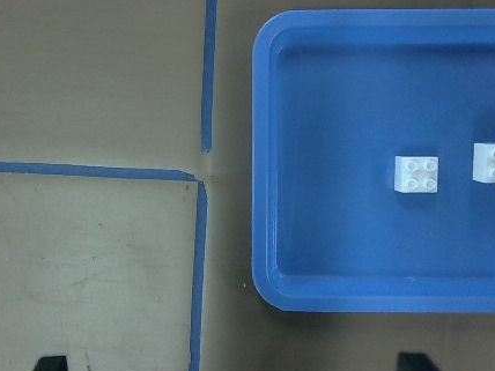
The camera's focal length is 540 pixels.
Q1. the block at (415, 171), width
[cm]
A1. Approx. 3.7 cm.

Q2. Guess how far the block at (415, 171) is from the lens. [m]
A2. Approx. 0.477 m.

